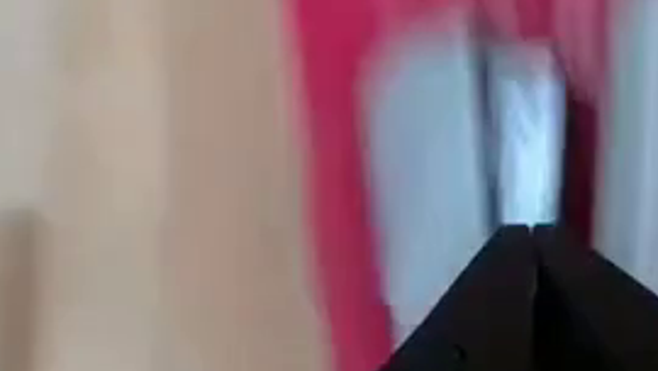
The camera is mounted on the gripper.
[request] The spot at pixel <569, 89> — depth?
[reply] Around 15.6 cm.
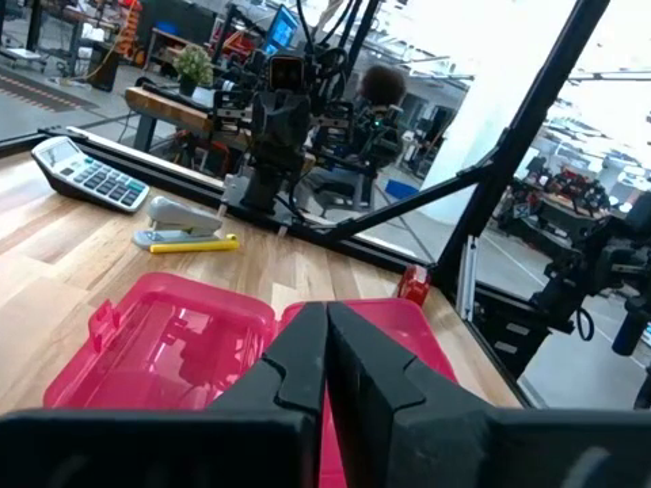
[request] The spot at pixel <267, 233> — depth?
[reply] Around 74.1 cm.
